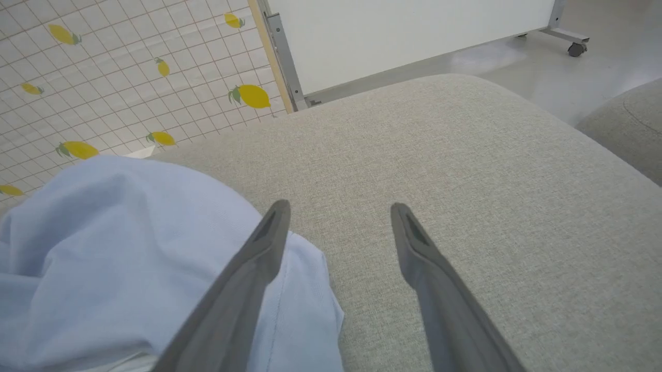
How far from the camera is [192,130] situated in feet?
2.770

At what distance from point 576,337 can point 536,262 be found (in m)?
0.048

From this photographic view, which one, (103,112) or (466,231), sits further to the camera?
(103,112)

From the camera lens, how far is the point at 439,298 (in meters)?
0.069

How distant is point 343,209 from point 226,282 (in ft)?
0.523

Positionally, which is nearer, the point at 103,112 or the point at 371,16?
the point at 103,112

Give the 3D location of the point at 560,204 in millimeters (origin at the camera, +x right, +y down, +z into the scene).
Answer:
(183, 16, 199)

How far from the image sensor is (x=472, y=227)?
0.196m

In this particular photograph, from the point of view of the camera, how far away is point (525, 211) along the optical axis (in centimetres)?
20.0

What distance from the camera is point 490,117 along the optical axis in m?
0.291

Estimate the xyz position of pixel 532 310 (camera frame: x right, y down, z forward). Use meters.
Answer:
(0.124, 0.078, 0.154)

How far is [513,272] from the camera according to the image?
0.171 m

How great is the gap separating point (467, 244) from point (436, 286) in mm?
136

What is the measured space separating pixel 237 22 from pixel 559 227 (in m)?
0.797

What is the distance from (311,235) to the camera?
0.209m

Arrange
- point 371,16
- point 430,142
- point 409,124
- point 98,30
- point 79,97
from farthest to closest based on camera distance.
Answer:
point 371,16 → point 79,97 → point 98,30 → point 409,124 → point 430,142

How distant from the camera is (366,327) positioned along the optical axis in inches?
6.30

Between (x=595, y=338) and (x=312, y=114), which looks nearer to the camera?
(x=595, y=338)

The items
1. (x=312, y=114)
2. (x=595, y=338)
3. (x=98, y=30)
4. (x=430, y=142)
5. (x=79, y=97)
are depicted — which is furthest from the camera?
(x=79, y=97)

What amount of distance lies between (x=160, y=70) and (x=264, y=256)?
2.802 ft

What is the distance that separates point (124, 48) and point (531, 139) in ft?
2.973

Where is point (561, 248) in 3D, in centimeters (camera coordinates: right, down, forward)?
(16.3, 4.5, 17.6)

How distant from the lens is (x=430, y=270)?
7.6 cm
